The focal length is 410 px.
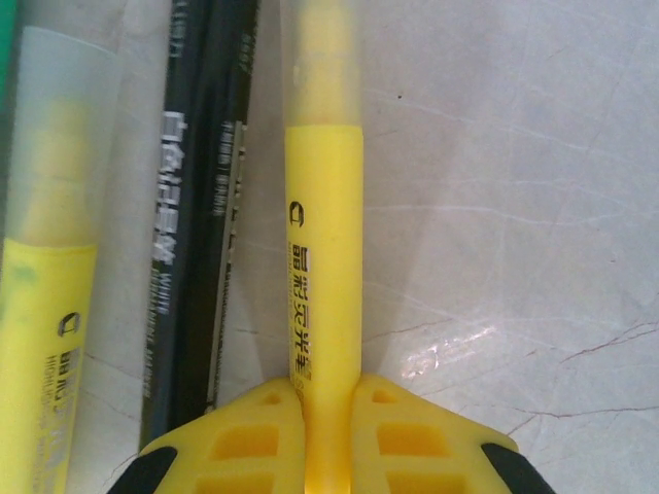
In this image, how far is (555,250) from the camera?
9.3 cm

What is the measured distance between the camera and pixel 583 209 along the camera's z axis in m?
0.09

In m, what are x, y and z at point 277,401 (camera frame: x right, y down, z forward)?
(-0.009, 0.030, 0.078)

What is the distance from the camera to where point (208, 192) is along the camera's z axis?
73 mm

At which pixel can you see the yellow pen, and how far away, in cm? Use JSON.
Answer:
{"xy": [325, 257], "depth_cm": 7.3}

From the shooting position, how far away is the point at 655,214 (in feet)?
0.31

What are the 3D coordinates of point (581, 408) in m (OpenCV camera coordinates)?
(0.066, 0.041, 0.103)

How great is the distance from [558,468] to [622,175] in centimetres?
7.7

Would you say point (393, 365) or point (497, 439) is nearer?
point (497, 439)

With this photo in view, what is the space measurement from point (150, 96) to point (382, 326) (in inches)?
2.72

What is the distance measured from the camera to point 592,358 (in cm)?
10.0

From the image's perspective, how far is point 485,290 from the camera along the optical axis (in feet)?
0.31

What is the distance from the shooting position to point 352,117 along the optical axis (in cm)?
7.5

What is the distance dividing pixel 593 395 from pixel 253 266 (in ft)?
0.30

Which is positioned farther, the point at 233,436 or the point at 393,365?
the point at 393,365

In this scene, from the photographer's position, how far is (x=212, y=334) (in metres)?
0.08

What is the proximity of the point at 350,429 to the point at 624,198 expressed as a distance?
3.18 inches
